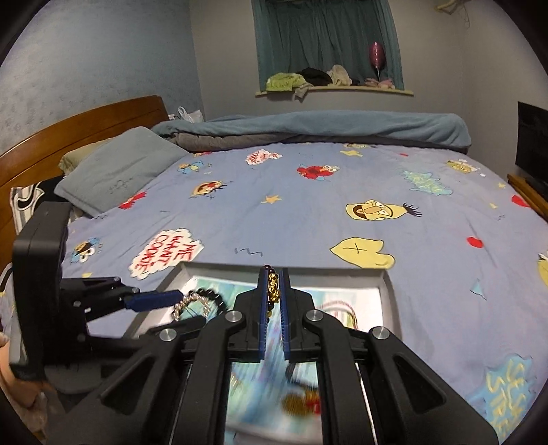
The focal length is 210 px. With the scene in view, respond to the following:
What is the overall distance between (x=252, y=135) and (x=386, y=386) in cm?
108.7

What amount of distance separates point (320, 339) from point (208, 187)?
2.072 feet

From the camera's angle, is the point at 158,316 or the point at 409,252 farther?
the point at 409,252

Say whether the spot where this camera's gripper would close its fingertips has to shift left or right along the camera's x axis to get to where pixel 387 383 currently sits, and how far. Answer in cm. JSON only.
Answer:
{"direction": "right", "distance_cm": 3.2}

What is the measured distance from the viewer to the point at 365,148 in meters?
0.787

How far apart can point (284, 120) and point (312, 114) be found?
144mm

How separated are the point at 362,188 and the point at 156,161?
93.0cm

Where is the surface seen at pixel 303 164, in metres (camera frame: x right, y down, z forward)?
(0.112, -0.205, 0.696)

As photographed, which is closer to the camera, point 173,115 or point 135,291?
point 135,291

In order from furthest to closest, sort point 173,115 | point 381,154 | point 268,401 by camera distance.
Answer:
1. point 173,115
2. point 381,154
3. point 268,401

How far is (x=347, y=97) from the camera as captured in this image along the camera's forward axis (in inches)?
66.10

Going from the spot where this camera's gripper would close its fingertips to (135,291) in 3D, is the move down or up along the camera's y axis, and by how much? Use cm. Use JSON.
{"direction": "down", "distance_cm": 2.6}

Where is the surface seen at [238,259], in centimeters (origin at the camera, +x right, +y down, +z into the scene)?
(-5.2, 5.6, 33.5)

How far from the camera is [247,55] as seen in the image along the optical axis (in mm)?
1650

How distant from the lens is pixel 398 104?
5.024ft

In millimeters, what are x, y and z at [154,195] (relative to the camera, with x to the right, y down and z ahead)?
(-401, -98, 644)

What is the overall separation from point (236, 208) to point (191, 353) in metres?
0.441

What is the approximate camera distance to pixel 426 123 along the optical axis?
70.4 cm

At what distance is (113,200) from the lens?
620 mm

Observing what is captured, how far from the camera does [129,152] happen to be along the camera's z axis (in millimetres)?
852

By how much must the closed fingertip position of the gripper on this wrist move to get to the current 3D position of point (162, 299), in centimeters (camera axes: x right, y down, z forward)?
(-10.4, 3.4, 4.2)

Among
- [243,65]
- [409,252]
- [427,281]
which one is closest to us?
[427,281]

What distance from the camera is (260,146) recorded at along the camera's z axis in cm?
100.8

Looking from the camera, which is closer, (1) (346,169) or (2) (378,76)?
(1) (346,169)

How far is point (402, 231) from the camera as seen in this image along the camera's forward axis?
0.317m

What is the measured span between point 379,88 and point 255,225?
207.4 cm

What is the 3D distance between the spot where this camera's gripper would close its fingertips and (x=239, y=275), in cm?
15.9
